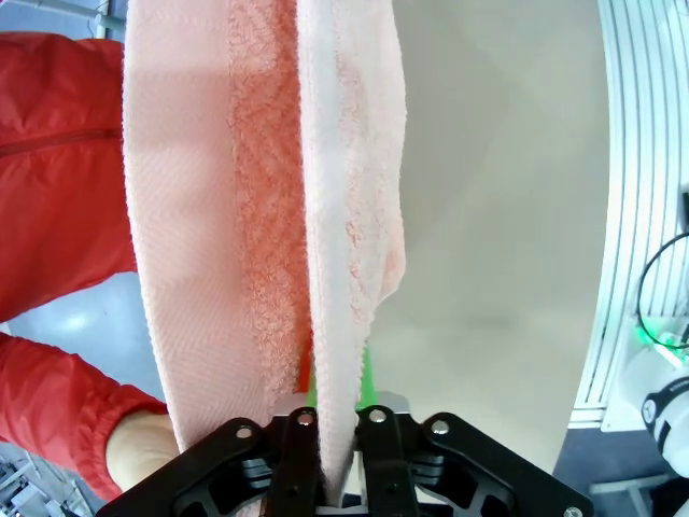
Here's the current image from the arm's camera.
- I want the one farther from the camera, the point at (602, 436) or the point at (488, 267).
- the point at (602, 436)
- Does the camera see the point at (495, 141) from a shorter distance than the point at (59, 481)? True or false?
- true
- What's the depth to the point at (73, 143) in metres?
- 0.380 m
- What's the camera depth reading for the point at (666, 164) in metres?
- 0.470 m
- I want to know how far the point at (488, 267) is from the point at (570, 476). Measure in metres.
- 1.713 m
